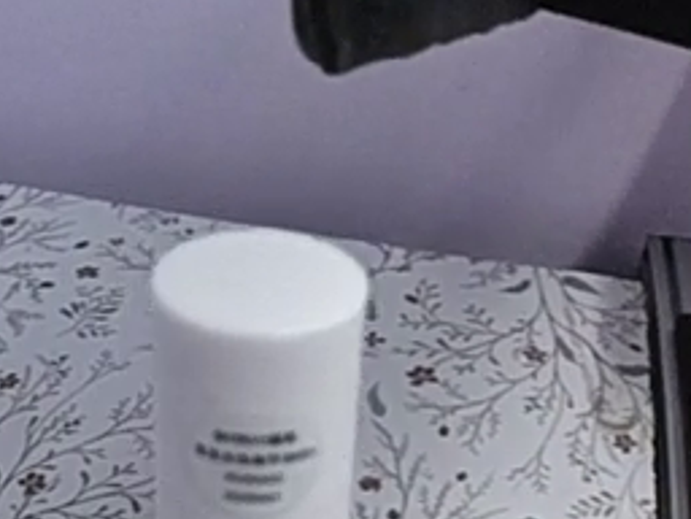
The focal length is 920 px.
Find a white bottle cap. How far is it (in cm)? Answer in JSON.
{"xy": [260, 309], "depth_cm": 6.0}
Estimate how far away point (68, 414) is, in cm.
50.8
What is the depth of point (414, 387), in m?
0.53
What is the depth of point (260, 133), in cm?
73.7
